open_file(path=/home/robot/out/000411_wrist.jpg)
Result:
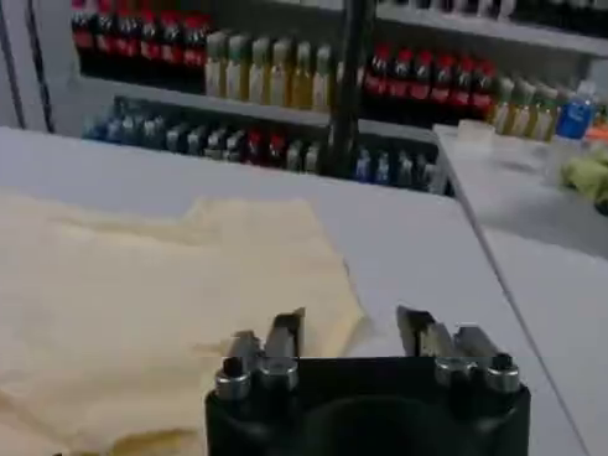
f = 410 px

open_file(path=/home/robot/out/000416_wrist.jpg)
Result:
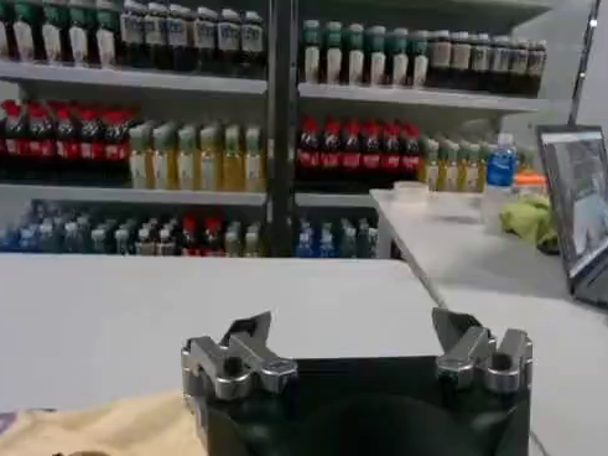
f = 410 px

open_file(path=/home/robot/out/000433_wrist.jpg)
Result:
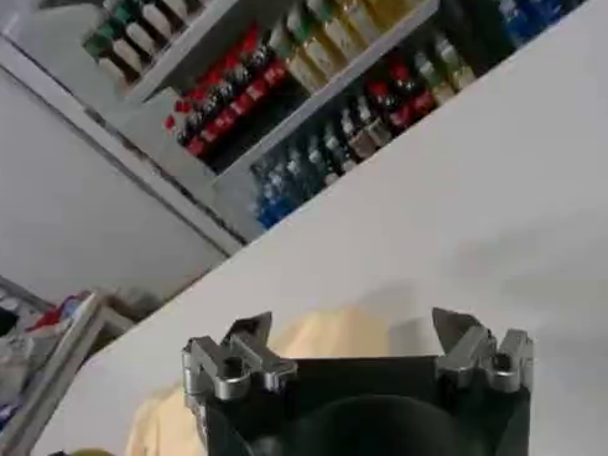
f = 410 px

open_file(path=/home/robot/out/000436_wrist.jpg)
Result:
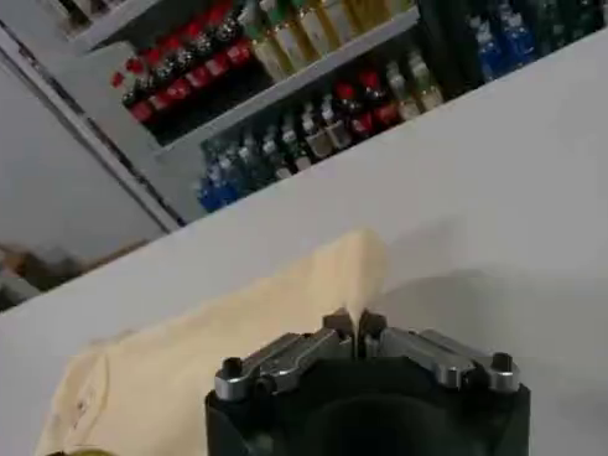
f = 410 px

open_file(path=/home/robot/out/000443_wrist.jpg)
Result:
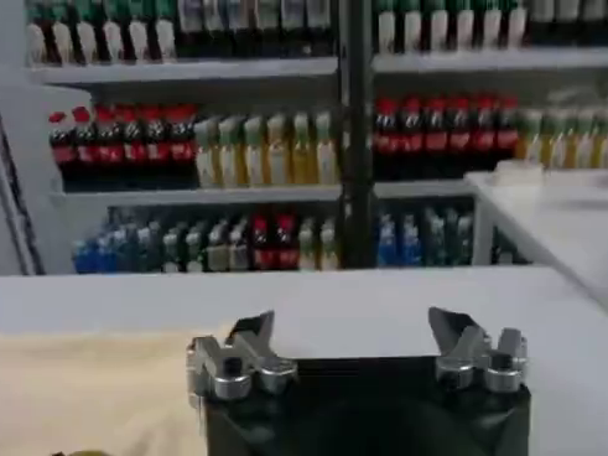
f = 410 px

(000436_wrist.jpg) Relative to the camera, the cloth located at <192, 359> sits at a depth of 0.32m.
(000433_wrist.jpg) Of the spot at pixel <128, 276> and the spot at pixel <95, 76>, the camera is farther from the spot at pixel <128, 276>.
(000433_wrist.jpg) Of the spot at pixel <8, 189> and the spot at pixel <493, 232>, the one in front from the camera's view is the spot at pixel <493, 232>.
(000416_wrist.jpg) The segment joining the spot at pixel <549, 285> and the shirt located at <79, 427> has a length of 0.62m.
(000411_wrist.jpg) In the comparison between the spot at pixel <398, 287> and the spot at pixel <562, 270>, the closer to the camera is the spot at pixel <398, 287>.
